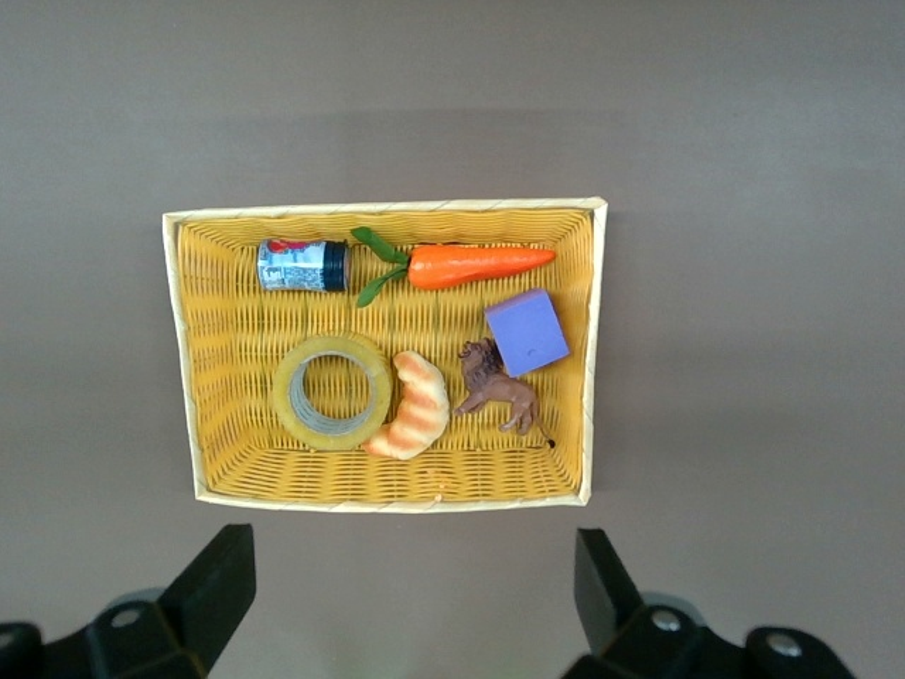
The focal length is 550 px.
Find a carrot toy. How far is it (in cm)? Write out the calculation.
Position in the image: (434, 268)
Endpoints: (393, 264), (552, 251)
Size in pixels = sqrt((552 - 393)^2 + (264 - 251)^2) = 160 px
Physical size: about 15.4 cm
Distance = focal length * physical size / size in pixels = 550 * 15.4 / 160 = 52.9 cm
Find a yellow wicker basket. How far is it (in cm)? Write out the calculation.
Position in the image: (236, 328)
Endpoints: (181, 364), (594, 352)
Size in pixels = sqrt((594 - 181)^2 + (364 - 352)^2) = 413 px
Physical size: about 38.0 cm
Distance = focal length * physical size / size in pixels = 550 * 38.0 / 413 = 50.6 cm
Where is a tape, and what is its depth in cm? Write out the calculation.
Position in the image: (321, 432)
Endpoints: (273, 391), (390, 391)
Size in pixels = 390 - 273 = 117 px
Physical size: about 11.0 cm
Distance = focal length * physical size / size in pixels = 550 * 11.0 / 117 = 51.7 cm
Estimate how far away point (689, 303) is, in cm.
55.4
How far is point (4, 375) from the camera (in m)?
0.57
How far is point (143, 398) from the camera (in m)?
0.57
